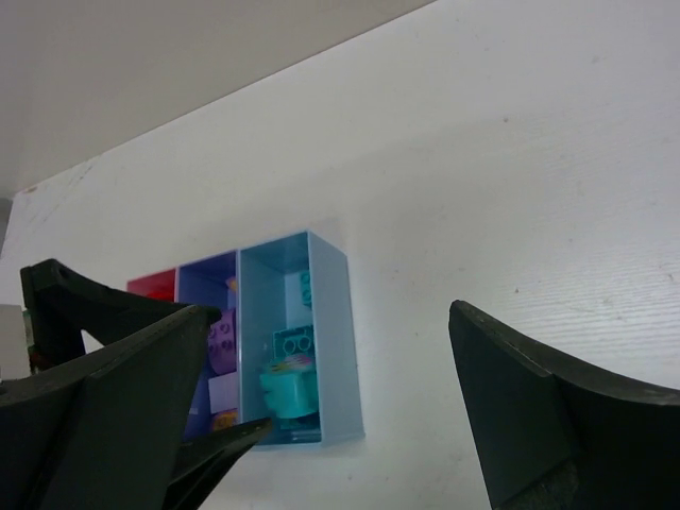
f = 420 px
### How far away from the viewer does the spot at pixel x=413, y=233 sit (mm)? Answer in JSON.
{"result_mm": 380}

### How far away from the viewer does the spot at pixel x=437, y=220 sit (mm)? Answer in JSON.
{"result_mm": 373}

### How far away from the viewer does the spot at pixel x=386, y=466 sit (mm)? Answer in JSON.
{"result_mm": 334}

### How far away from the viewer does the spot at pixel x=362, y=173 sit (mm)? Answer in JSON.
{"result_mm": 422}

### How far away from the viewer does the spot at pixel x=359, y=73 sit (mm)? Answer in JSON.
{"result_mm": 461}

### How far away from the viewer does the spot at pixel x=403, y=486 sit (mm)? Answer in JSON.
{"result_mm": 324}

